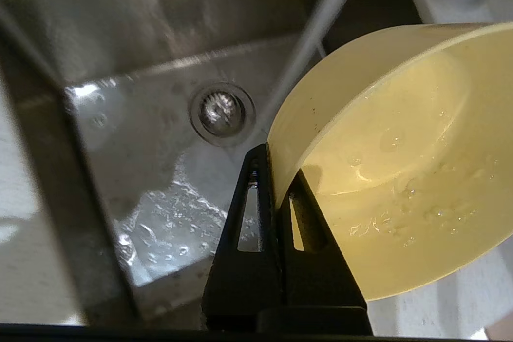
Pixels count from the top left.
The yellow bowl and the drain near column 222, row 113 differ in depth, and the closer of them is the yellow bowl.
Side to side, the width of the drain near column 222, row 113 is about 4.5 inches.
